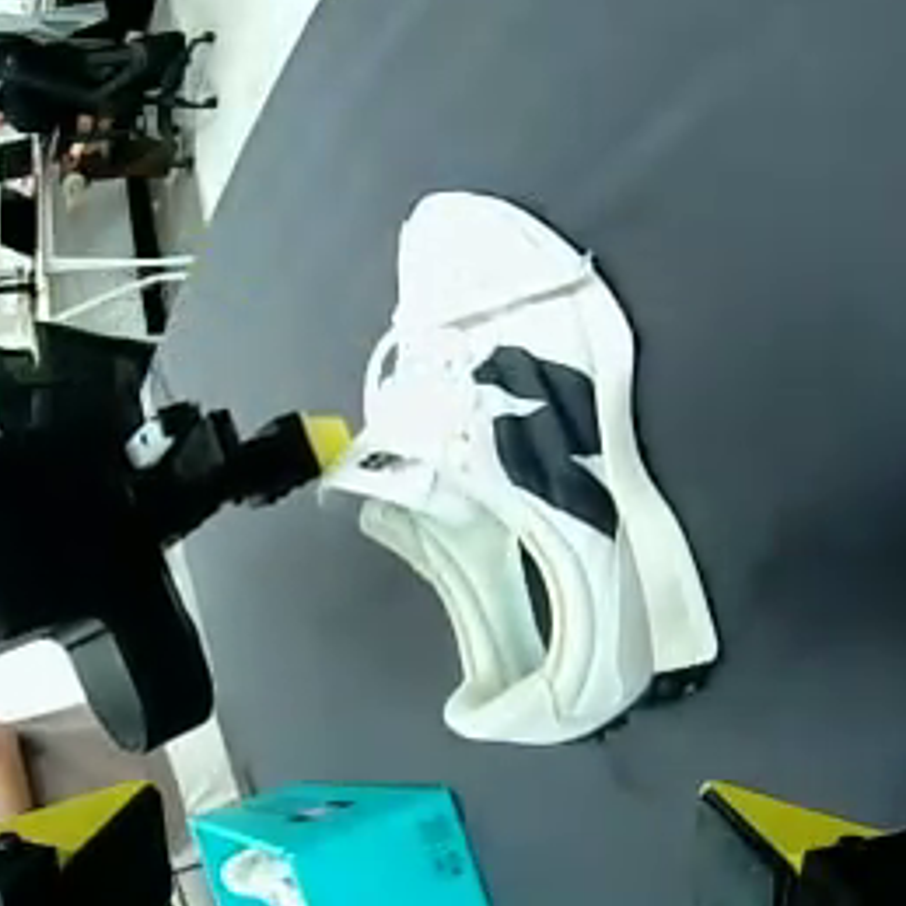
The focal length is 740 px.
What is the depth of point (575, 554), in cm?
30.6
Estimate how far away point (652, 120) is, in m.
0.303
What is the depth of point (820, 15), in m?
0.219
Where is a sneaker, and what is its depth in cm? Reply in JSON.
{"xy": [494, 466], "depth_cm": 31.1}
